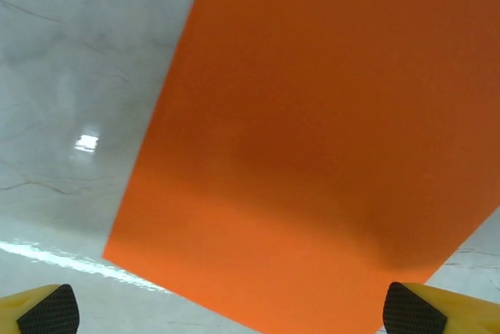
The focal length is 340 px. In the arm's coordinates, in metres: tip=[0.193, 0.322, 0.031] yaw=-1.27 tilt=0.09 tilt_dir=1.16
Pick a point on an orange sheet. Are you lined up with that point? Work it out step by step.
Orange sheet: at (319, 164)
Spot straight below the gripper: (234, 253)
Error right in the image: about 0.025 m
Error up in the image: about 0.033 m
Image right, in the arm's axes = (cos(yaw), sin(yaw)) = (cos(-1.27), sin(-1.27)) = (0.296, -0.955)
Image up, in the arm's axes = (-sin(yaw), cos(yaw)) = (0.955, 0.296)
Move = error right * image right + error up * image up = 0.025 * (0.296, -0.955) + 0.033 * (0.955, 0.296) = (0.039, -0.014) m
Target = tip + move = (0.193, 0.322) + (0.039, -0.014) = (0.232, 0.308) m
Distance to move = sqrt(0.039^2 + (-0.014)^2) = 0.041 m
Lined up (within 0.02 m)? 0.041 >= 0.02, so no
